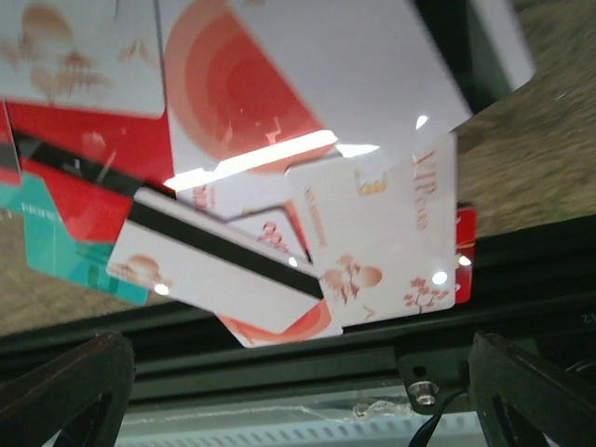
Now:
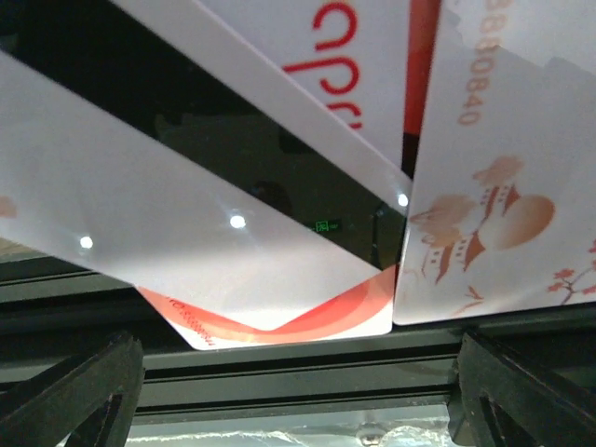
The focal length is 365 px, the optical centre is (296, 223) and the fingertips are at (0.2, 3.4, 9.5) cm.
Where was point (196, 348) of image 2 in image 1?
[245, 347]
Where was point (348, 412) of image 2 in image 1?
[346, 391]
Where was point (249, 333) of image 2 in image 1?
[271, 336]
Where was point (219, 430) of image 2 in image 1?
[266, 405]
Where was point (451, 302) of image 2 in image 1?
[359, 314]
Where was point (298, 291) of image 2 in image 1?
[286, 311]
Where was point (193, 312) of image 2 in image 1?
[240, 325]
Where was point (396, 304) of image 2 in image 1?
[334, 316]
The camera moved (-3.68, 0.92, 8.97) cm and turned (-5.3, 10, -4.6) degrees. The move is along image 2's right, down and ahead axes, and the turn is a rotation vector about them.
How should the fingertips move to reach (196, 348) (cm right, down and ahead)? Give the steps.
In image 1: (245, 347)
Lens distortion: small
Corrected for the turn = (245, 347) rotated by (5.3, -10, 4.6) degrees = (171, 308)
Disparity in y = 308 - 348 = -40 px
Pixels from centre = 308 - 223 = 85 px
Depth = (focal length · move down - pixels from centre · move ahead) / disparity = (365 · 0.92 - 85 · 8.97) / (-40) = (335.8 - 762.45) / (-40) = -426.65 / (-40) = 10.7 cm
Right of the camera = (x - centre x) · depth / focal length = (196 - 296) · 10.7 / 365 = -2.9 cm
Down from the camera = (y - centre y) · depth / focal length = (348 - 223) · 10.7 / 365 = 3.7 cm
Offset = (right, down, depth) - fingertips = (-2.9, 3.7, 10.7) - (0.2, 3.4, 9.5) = (-3.1, 0.3, 1.2) cm
Would the fingertips close on that exact spot? maybe
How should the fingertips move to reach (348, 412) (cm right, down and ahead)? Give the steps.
In image 1: (346, 391)
Lens distortion: small
Corrected for the turn = (346, 391) rotated by (5.3, -10, 4.6) degrees = (270, 352)
Disparity in x = 270 - 348 = -78 px
Pixels from centre = 270 - 296 = -26 px
Depth = (focal length · move right - pixels from centre · move ahead) / disparity = (365 · (-3.68) - (-26) · 8.97) / (-78) = (-1343.2 - (-233.22)) / (-78) = -1109.98 / (-78) = 14.2 cm
Right of the camera = (x - centre x) · depth / focal length = (348 - 296) · 14.2 / 365 = 2.0 cm
Down from the camera = (y - centre y) · depth / focal length = (412 - 223) · 14.2 / 365 = 7.4 cm
Offset = (right, down, depth) - fingertips = (2.0, 7.4, 14.2) - (0.2, 3.4, 9.5) = (1.8, 4.0, 4.7) cm
Would the fingertips close on that exact spot? no
